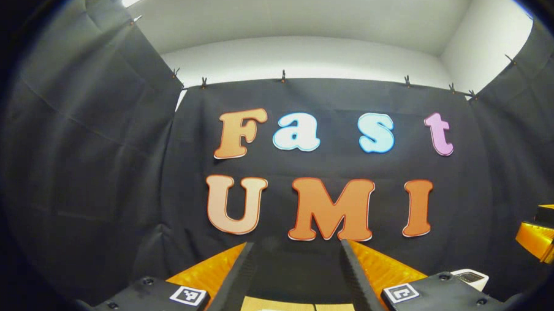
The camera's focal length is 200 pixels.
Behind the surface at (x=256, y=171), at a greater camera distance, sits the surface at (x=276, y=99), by 24.0 cm.
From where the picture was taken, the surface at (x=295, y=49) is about 256.0 cm away.
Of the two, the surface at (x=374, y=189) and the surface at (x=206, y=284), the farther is the surface at (x=374, y=189).
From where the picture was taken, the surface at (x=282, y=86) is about 125.6 cm away.
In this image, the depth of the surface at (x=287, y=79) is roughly 129.5 cm.
